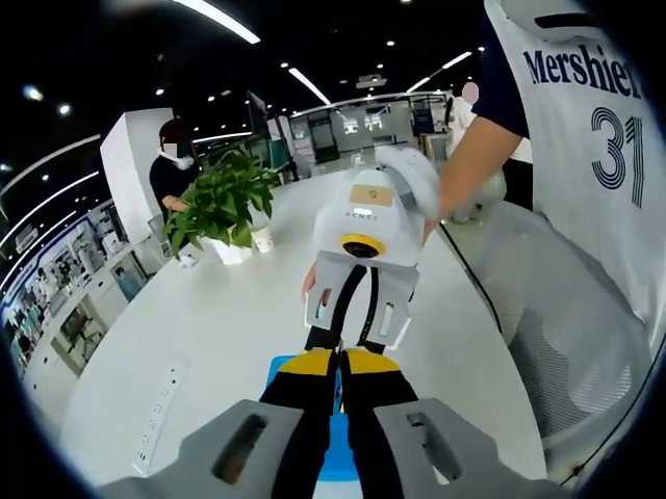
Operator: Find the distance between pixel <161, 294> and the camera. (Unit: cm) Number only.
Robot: 60.4
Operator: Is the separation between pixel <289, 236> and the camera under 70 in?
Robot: yes
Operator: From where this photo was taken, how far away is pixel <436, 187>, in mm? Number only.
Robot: 124
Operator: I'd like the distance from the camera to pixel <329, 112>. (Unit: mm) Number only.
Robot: 5181
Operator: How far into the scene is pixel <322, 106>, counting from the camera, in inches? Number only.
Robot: 200.2
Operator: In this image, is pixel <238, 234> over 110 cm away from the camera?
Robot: no
